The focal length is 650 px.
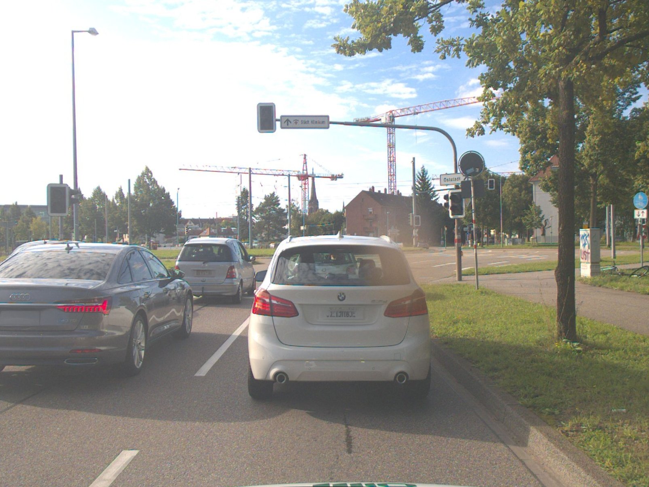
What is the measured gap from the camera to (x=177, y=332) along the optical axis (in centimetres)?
1022

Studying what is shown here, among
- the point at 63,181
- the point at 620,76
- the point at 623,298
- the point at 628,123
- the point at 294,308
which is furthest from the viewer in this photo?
the point at 628,123

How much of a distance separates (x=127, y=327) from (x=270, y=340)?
199 cm

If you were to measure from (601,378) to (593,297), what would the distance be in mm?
8963

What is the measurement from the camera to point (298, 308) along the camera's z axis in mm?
5885

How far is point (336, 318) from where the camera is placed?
5.91 meters

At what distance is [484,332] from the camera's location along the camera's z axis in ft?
30.9

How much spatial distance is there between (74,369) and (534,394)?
175 inches

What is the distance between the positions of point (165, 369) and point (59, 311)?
1.74 meters

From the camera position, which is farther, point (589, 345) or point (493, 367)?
point (589, 345)

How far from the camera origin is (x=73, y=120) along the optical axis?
87.3ft

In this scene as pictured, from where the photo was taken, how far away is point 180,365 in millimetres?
8160

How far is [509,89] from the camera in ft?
32.5

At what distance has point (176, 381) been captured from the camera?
23.8 ft

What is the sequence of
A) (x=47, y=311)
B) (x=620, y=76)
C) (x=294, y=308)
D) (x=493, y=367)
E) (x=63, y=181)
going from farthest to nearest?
(x=63, y=181)
(x=620, y=76)
(x=493, y=367)
(x=47, y=311)
(x=294, y=308)

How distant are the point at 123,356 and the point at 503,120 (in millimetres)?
6558

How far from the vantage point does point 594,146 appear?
29.4 metres

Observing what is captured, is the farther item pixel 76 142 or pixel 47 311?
pixel 76 142

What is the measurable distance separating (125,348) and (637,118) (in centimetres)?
3028

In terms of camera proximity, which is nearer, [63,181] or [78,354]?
[78,354]

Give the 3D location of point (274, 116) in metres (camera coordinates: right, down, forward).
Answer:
(-1.77, -4.27, 23.08)

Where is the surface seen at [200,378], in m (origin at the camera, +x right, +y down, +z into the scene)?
(-1.39, 1.44, 7.35)

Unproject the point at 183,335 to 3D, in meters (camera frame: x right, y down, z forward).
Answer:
(-2.21, 1.36, 10.25)
